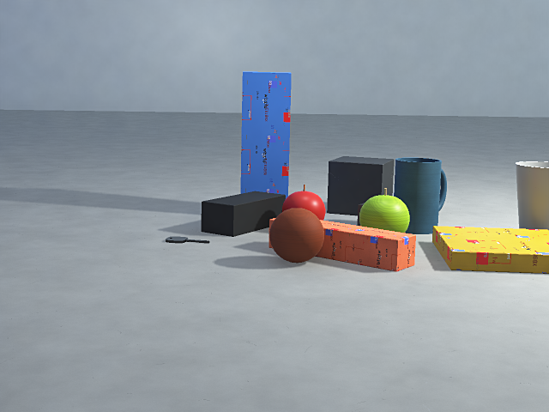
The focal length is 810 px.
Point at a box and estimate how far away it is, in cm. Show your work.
Pixel: (366, 246)
Endpoints: (324, 240), (414, 254)
Size in pixels = √((414 - 324)² + (254 - 240)²) = 91 px
Real size ≈ 11.3 cm
Depth = focal length × real size / size in pixels = 810 × 11.3 / 91 = 100.6 cm
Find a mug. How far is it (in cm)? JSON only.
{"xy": [420, 191], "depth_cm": 117.2}
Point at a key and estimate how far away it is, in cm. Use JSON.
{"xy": [183, 239], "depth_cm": 108.9}
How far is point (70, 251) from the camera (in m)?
1.02
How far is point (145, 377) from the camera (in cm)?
61.0
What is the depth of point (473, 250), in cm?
97.3
